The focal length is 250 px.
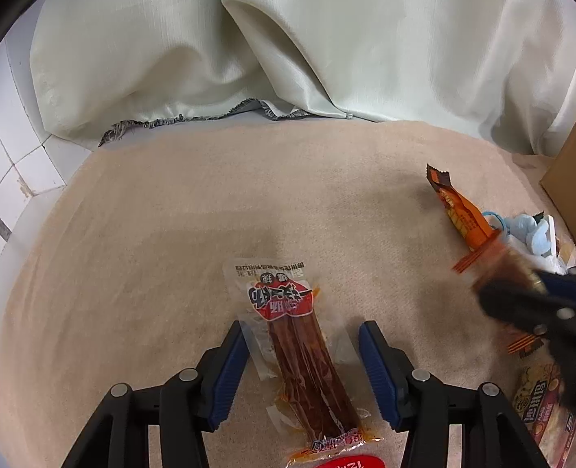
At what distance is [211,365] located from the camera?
80mm

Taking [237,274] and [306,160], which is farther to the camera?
[306,160]

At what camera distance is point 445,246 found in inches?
5.71

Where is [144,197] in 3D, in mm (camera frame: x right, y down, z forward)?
(-123, -34, 190)

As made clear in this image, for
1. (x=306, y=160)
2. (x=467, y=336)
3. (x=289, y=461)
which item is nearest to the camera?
(x=289, y=461)

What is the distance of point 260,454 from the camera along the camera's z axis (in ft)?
0.261

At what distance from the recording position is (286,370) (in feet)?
0.342

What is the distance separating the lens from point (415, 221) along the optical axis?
15.9cm

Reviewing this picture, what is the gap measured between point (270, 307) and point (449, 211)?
13.8 centimetres

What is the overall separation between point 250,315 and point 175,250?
7.0cm

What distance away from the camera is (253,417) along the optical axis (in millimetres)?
91

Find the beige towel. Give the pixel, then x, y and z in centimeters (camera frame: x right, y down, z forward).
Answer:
(198, 220), at (-6.3, -1.0, 16.8)

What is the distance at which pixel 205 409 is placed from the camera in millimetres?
60

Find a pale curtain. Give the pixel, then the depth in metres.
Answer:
(299, 45), 0.185 metres

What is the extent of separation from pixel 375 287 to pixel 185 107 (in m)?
0.320

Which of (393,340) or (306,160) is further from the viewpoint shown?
(306,160)

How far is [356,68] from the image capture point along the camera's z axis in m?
0.225

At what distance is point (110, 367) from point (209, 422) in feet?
0.316

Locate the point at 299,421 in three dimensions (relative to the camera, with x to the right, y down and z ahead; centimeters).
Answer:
(0.4, 8.3, 8.9)
